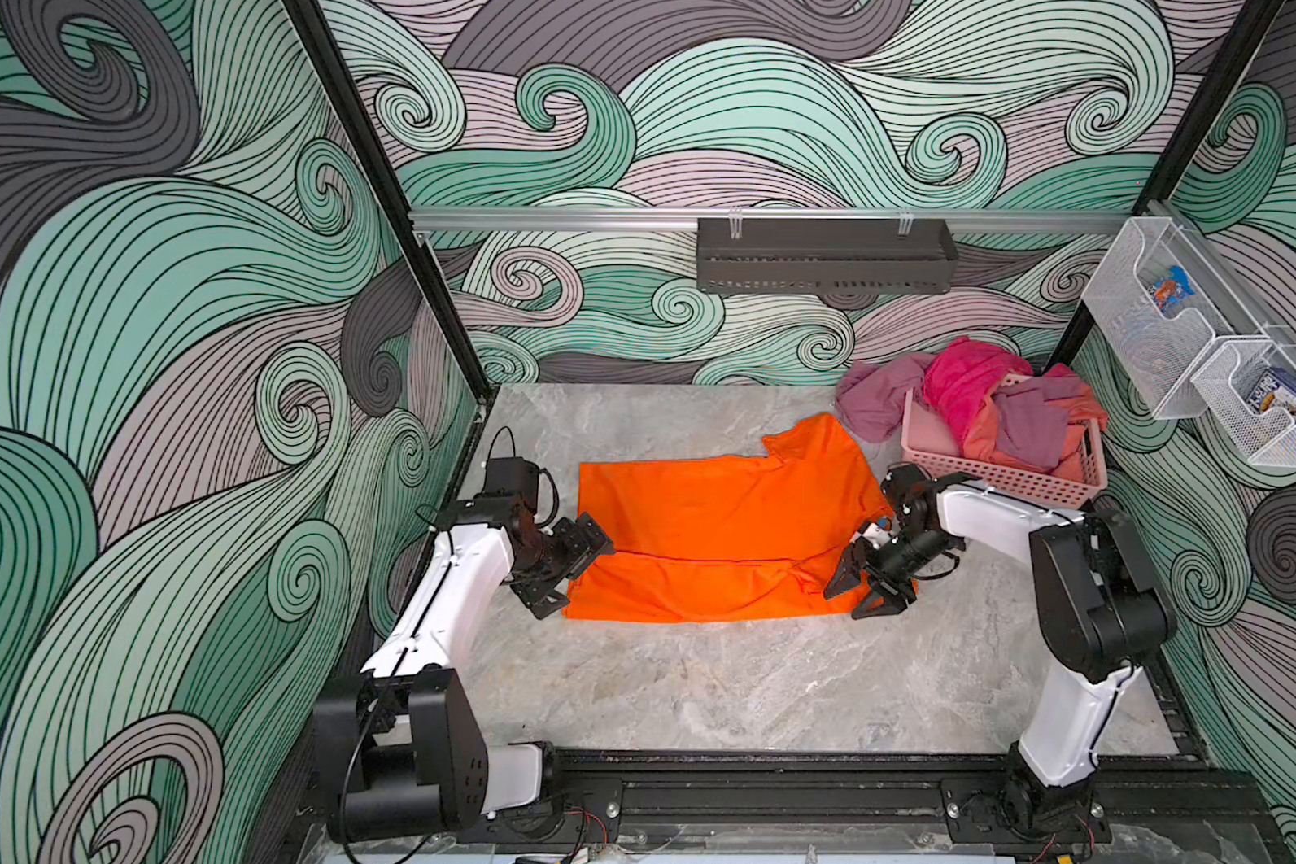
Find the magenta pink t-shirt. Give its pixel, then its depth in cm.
(962, 377), 108.9 cm
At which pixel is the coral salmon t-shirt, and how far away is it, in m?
(1083, 412), 1.086 m
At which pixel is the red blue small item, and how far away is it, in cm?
(1176, 284), 84.1 cm
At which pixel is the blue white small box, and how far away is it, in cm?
(1276, 388), 68.0 cm
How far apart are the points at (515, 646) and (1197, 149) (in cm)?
125.0
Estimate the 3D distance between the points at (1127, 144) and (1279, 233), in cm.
25.9
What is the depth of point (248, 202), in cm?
68.0
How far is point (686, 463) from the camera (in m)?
1.128
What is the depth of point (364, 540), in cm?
88.8
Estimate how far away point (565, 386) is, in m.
1.259
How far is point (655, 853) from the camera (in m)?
0.725
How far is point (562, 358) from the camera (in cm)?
121.4
